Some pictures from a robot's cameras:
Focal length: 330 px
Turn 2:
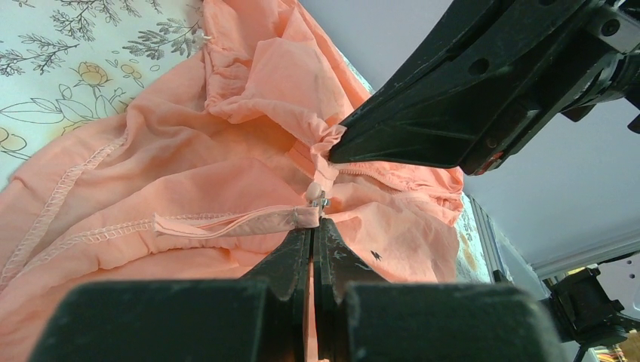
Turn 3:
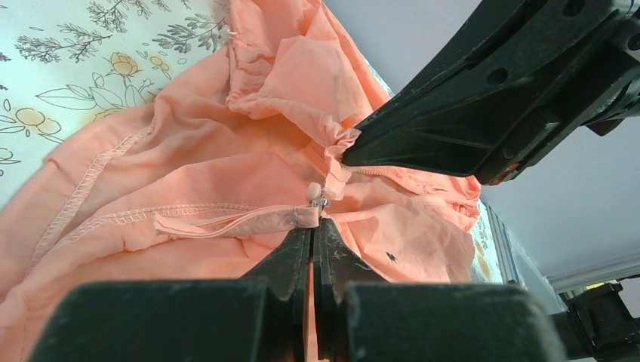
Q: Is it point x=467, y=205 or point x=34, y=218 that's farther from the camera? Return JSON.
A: {"answer": "point x=467, y=205"}
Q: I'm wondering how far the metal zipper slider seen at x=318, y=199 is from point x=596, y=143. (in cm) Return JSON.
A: {"answer_cm": 70.4}
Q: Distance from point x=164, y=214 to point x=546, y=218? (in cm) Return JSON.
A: {"answer_cm": 81.3}
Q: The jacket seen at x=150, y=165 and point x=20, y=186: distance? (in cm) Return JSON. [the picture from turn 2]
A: {"answer_cm": 6.0}
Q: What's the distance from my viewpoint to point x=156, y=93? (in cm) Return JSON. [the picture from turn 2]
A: {"answer_cm": 22.1}
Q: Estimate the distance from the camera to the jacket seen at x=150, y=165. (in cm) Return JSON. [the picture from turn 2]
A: {"answer_cm": 19.3}
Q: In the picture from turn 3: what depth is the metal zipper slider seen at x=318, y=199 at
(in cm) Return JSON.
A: {"answer_cm": 14.7}
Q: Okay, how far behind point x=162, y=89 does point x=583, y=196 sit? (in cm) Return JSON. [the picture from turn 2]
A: {"answer_cm": 47.0}
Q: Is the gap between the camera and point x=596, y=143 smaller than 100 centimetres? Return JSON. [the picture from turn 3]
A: {"answer": true}
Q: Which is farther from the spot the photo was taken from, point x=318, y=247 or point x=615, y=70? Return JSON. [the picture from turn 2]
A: {"answer": "point x=615, y=70"}
